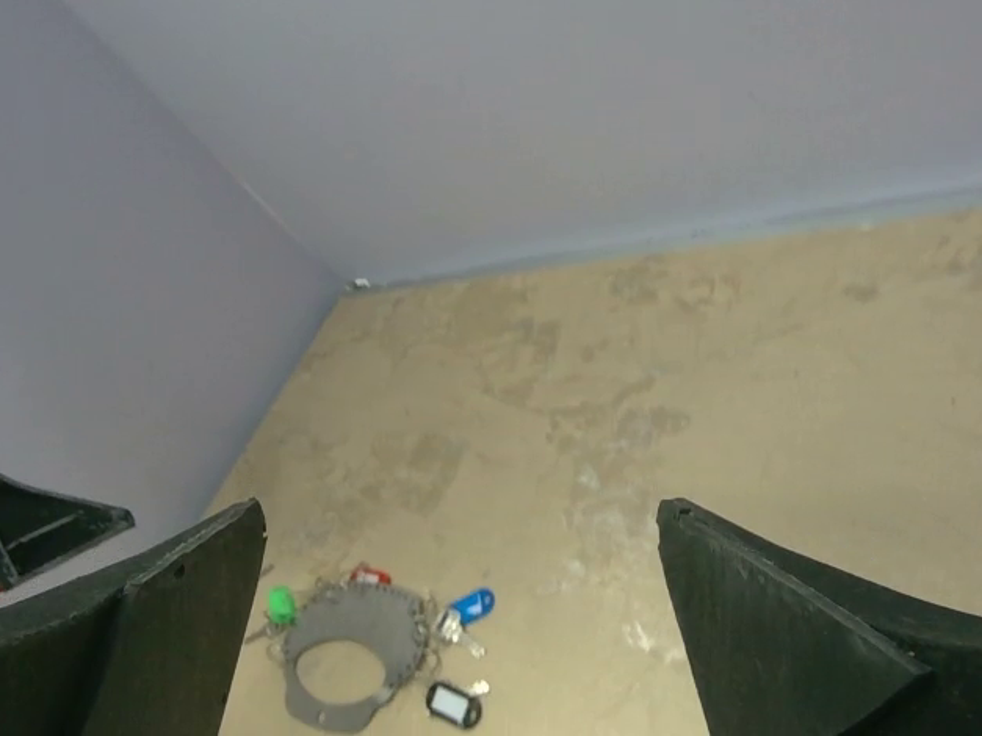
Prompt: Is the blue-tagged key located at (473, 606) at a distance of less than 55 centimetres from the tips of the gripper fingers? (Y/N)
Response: Y

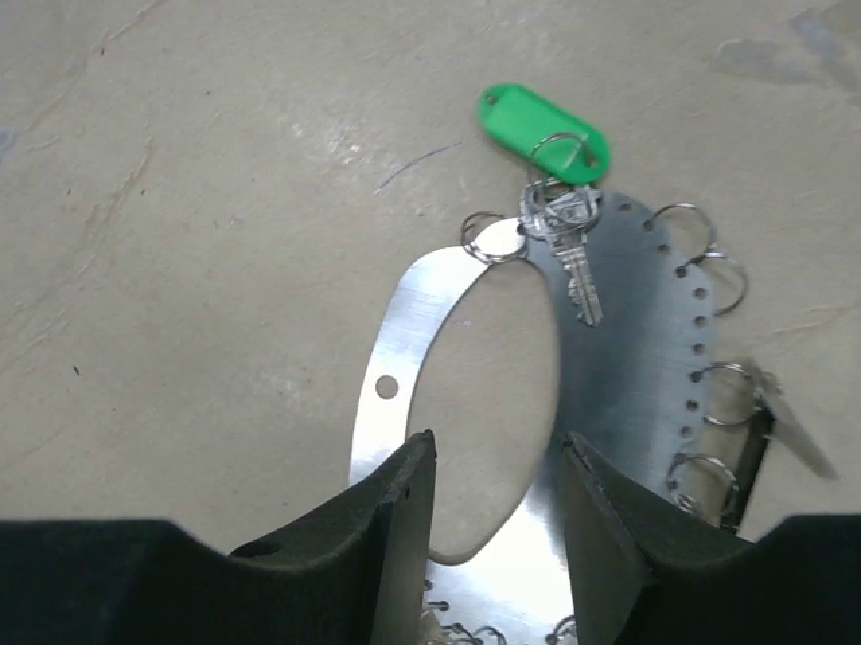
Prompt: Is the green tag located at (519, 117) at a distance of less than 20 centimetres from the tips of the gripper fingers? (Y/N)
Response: Y

